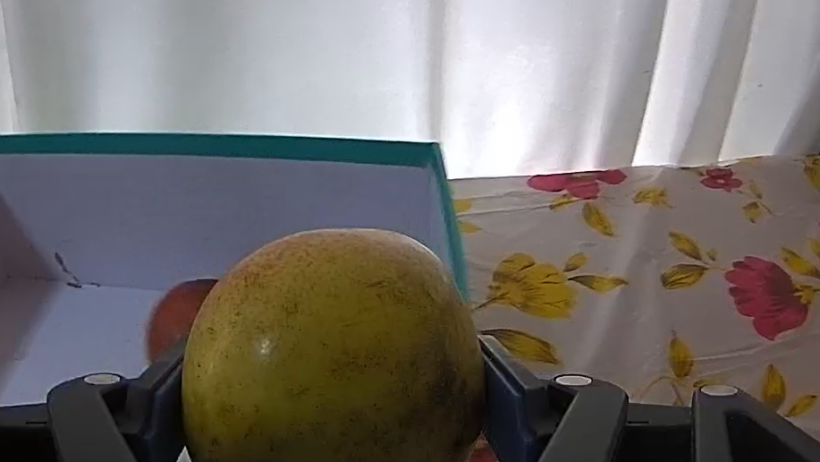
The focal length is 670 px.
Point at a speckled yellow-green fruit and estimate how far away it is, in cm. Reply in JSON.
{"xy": [333, 372], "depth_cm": 9.6}
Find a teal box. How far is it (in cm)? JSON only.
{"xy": [14, 271], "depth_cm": 41.8}
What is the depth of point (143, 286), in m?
0.41
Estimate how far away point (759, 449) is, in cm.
7.1
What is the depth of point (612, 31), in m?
0.47
